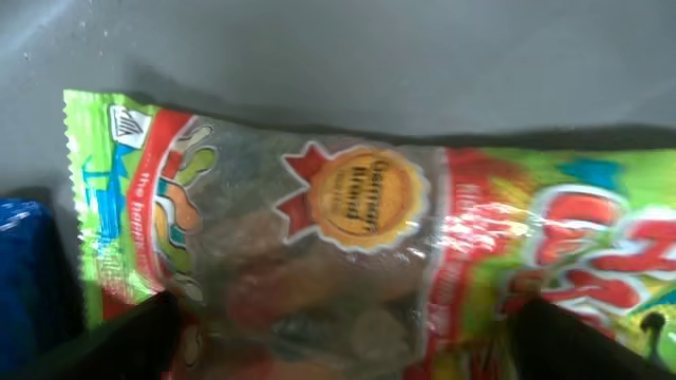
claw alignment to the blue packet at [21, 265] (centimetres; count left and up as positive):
+8.9, +1.1
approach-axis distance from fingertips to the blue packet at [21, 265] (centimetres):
0.6
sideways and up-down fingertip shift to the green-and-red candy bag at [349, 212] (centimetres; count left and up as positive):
-0.3, +3.3
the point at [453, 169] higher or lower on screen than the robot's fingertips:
higher
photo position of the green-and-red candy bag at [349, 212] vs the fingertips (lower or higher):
higher
